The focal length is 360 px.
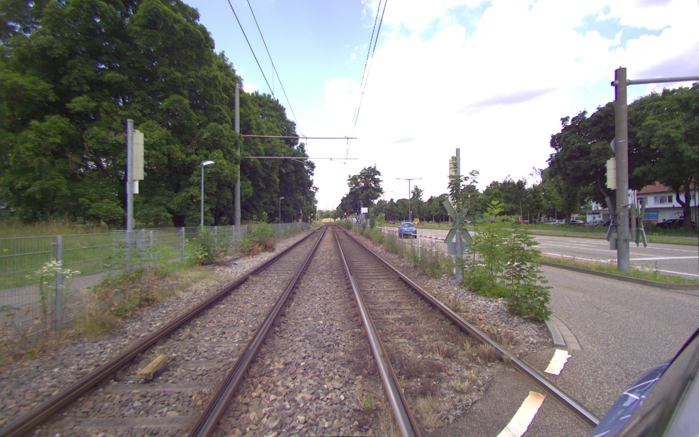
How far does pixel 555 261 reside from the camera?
12.7 meters

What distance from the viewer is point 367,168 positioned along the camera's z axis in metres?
75.6

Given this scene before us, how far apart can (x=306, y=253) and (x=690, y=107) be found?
34.2 metres

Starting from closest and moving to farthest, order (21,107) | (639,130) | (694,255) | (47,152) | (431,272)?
(431,272) < (694,255) < (21,107) < (47,152) < (639,130)

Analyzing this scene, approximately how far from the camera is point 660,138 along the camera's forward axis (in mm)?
28549

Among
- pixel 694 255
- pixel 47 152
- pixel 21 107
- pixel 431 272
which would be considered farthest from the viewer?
pixel 47 152

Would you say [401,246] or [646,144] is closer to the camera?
[401,246]

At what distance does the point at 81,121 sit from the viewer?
23825 mm

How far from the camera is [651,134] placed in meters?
30.7

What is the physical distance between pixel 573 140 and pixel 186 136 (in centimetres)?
3614

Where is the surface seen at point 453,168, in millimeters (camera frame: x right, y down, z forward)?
(2744, -1110, 9110)

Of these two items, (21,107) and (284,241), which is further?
(284,241)

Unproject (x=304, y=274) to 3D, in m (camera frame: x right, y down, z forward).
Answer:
(-1.25, 1.80, 11.22)

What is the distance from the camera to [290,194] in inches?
2416

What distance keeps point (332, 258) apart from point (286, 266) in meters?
3.39

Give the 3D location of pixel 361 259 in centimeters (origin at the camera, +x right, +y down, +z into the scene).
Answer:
(73, 191, 1602)

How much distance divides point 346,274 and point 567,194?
59076 millimetres

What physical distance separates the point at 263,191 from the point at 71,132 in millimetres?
23044

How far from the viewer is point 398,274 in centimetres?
1045

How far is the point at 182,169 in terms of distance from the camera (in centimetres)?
2275

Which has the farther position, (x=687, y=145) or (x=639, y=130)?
(x=639, y=130)

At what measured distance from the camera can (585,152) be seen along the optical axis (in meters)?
37.8

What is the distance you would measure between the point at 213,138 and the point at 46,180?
833cm
